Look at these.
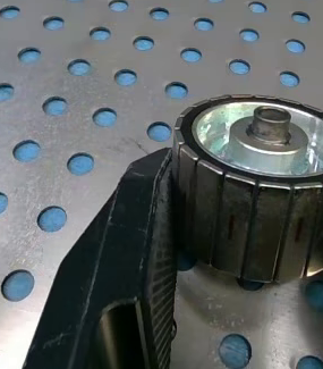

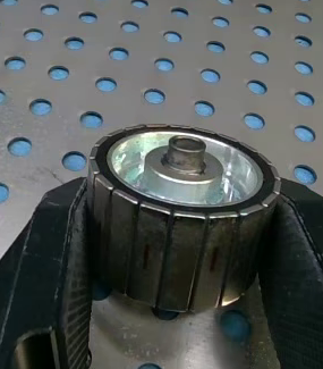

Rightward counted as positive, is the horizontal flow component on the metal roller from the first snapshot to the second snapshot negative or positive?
negative
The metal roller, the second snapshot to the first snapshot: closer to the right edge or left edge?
right edge
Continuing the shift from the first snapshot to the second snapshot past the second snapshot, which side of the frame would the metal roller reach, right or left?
left
